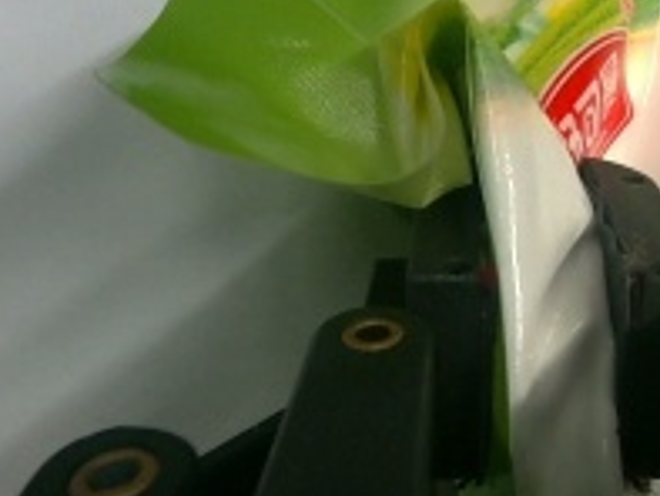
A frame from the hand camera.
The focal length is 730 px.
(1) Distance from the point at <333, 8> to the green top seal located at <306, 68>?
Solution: That's roughly 0.013 metres.
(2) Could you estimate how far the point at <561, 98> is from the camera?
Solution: Roughly 0.091 metres from the viewpoint.
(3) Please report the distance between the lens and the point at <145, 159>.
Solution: I'd estimate 0.128 metres.
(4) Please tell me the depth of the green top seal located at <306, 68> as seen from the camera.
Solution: I'd say 0.085 metres.
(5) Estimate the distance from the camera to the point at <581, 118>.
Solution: Around 0.093 metres.
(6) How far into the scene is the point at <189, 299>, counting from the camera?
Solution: Somewhere near 0.122 metres.
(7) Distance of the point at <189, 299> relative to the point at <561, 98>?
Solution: That's roughly 0.067 metres.
